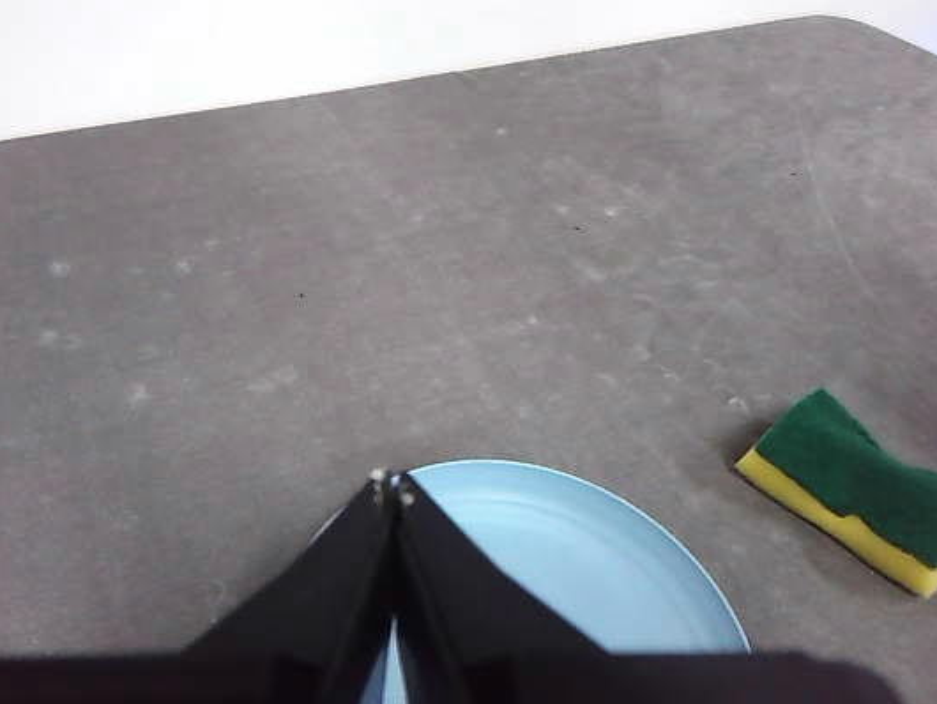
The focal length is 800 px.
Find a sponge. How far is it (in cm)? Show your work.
Pixel: (821, 464)
Edges: (832, 535), (889, 454)
Size in pixels = √((889 − 832)² + (535 − 454)²) = 99 px
Real size ≈ 5.1 cm
Depth = focal length × real size ÷ size in pixels = 800 × 5.1 ÷ 99 = 41.2 cm
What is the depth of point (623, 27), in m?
0.912
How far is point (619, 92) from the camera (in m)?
0.836
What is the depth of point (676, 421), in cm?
48.1
